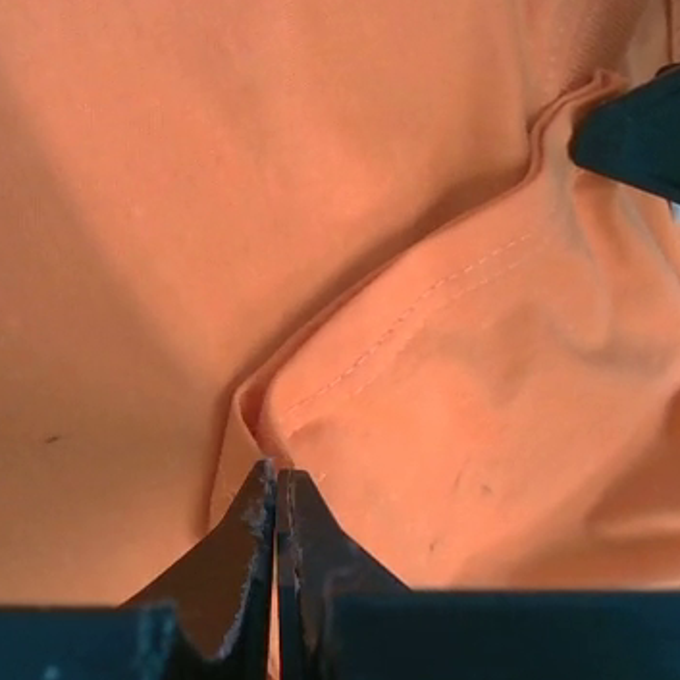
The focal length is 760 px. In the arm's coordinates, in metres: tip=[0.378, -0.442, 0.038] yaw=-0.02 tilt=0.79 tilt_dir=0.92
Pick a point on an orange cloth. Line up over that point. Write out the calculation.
Orange cloth: pixel (74, 216)
Spot straight below the gripper: (253, 461)
Error right in the image ~ -0.033 m
Error up in the image ~ 0.050 m
Image right, in the arm's axes = (cos(yaw), sin(yaw)) = (cos(-0.02), sin(-0.02)) = (1.000, -0.020)
Image up, in the arm's axes = (-sin(yaw), cos(yaw)) = (0.020, 1.000)
Move = error right * image right + error up * image up = -0.033 * (1.000, -0.020) + 0.050 * (0.020, 1.000) = (-0.032, 0.051) m
New position = tip + move = (0.378, -0.442) + (-0.032, 0.051) = (0.346, -0.391) m
Length of the move = sqrt((-0.032)**2 + 0.051**2) = 0.060 m
Lined up to begin with (within 0.02 m)? 0.060 >= 0.02, so no
